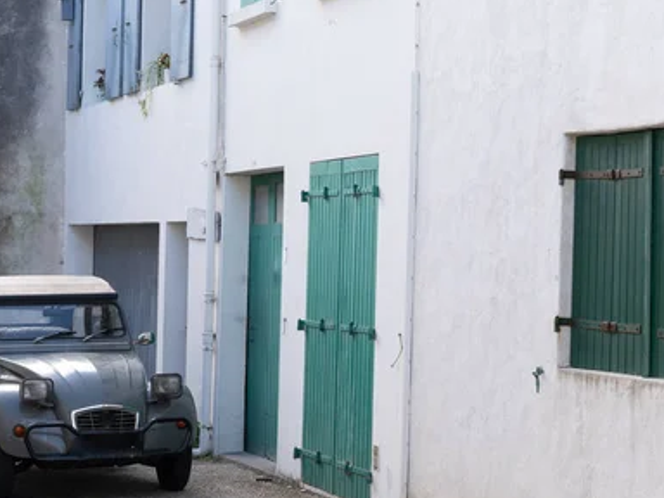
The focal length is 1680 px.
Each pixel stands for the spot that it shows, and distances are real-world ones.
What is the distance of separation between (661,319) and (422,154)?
113 inches

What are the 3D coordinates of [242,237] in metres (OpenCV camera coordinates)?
(-0.81, -0.10, 15.23)

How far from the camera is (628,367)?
29.9 ft

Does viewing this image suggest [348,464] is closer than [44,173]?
Yes

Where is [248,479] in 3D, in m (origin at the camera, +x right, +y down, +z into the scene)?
(-0.68, 1.88, 13.69)

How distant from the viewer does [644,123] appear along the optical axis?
8.81 m

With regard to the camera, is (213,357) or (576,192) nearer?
(576,192)

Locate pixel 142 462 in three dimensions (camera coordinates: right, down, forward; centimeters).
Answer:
(-142, 160, 1260)

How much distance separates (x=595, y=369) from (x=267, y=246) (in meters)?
5.77

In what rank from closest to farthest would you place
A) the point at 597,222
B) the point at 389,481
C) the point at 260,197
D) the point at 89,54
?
the point at 597,222, the point at 389,481, the point at 260,197, the point at 89,54

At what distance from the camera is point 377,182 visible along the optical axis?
1204 centimetres

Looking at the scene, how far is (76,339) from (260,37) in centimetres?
308

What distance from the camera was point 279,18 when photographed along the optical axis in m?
14.1

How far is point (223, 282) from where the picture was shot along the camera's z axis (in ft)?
49.6

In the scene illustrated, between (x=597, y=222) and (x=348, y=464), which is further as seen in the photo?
(x=348, y=464)

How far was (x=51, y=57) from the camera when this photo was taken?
20795mm

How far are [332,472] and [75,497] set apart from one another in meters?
2.03

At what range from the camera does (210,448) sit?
1517 cm

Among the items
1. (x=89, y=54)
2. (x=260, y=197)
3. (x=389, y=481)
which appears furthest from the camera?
(x=89, y=54)

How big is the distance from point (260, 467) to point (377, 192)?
3.36 metres

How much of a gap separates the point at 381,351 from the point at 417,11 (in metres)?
2.40

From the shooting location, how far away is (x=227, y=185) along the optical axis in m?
15.2

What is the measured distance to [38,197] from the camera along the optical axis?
20.8 metres
